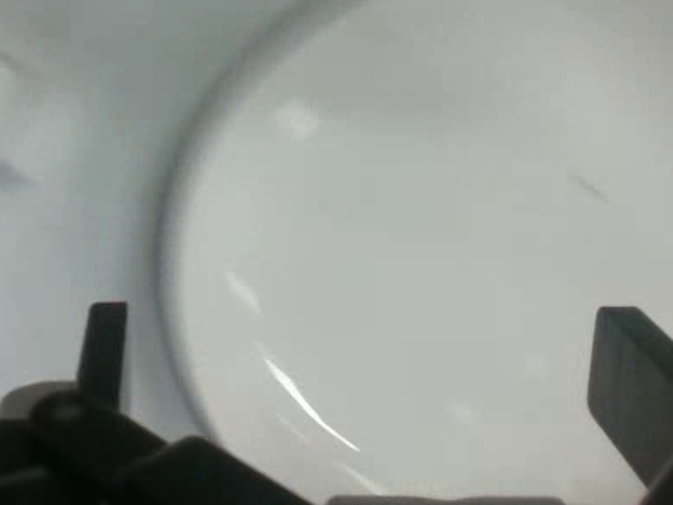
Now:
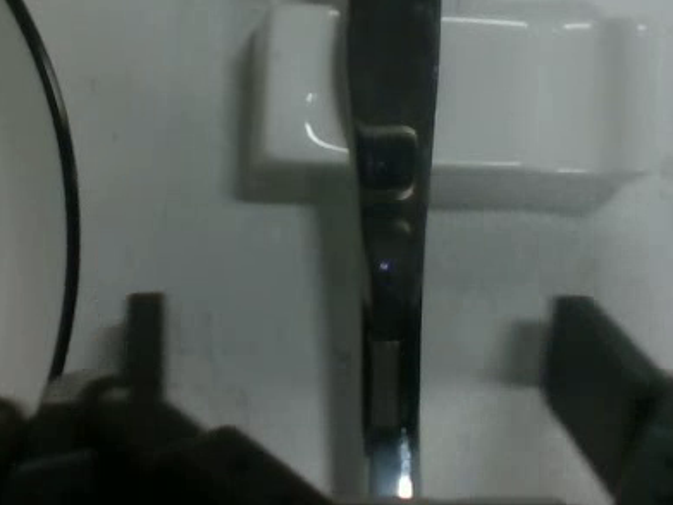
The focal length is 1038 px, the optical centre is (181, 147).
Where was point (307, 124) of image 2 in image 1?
out of view
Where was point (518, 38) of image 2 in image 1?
out of view
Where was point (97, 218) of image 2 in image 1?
out of view
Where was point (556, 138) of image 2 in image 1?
out of view
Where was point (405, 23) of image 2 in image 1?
out of view
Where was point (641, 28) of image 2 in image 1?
out of view
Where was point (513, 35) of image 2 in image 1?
out of view
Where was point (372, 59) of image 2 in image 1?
out of view
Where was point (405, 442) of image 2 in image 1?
out of view
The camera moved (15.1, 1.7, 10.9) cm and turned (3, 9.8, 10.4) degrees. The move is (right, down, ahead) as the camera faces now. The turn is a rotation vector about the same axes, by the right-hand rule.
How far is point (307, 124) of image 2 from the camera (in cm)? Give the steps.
Same point in image 1: out of view, so can't triangulate
Depth by eye ~ 19.3 cm
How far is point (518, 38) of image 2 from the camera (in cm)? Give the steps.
Same point in image 1: out of view, so can't triangulate
Depth by eye ~ 19.2 cm
